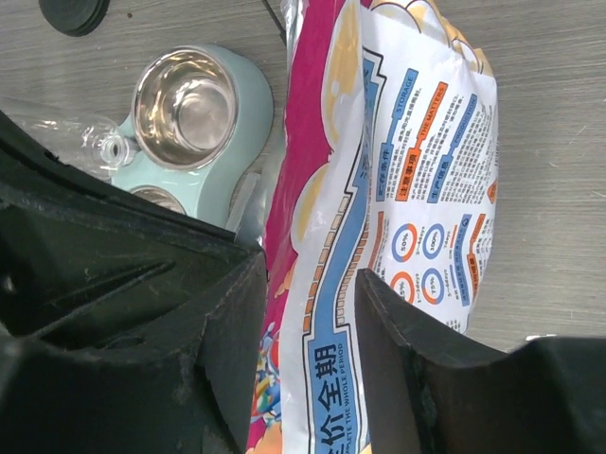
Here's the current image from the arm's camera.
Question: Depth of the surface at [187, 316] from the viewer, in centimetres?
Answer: 9.6 centimetres from the camera.

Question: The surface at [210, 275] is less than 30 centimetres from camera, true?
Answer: Yes.

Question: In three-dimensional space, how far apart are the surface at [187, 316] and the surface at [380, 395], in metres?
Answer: The distance is about 0.051 metres.

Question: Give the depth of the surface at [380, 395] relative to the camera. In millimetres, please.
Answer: 101 millimetres from the camera.

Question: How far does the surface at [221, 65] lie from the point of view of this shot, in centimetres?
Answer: It's roughly 42.8 centimetres from the lens.

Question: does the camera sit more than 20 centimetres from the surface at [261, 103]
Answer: Yes.

